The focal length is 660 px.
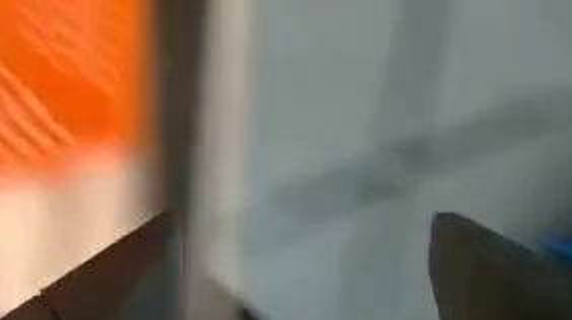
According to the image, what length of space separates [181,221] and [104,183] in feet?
0.165

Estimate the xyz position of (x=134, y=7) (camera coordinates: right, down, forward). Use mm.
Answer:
(-47, -48, 201)

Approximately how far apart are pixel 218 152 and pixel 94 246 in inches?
2.66

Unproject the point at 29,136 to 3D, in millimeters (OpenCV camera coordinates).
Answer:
(-78, -7, 196)

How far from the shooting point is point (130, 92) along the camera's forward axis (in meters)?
0.213

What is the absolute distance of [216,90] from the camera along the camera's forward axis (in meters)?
0.281

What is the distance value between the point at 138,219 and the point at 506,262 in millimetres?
221

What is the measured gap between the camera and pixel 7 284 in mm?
254

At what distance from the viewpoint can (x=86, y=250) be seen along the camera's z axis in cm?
27.3

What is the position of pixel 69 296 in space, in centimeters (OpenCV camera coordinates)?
(-2.4, 1.5, 7.4)

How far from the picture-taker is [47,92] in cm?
20.2

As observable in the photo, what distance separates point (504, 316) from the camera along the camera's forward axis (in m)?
0.084

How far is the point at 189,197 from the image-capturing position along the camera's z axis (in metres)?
0.300

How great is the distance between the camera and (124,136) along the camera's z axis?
8.59 inches

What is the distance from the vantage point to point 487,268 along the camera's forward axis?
0.089 meters
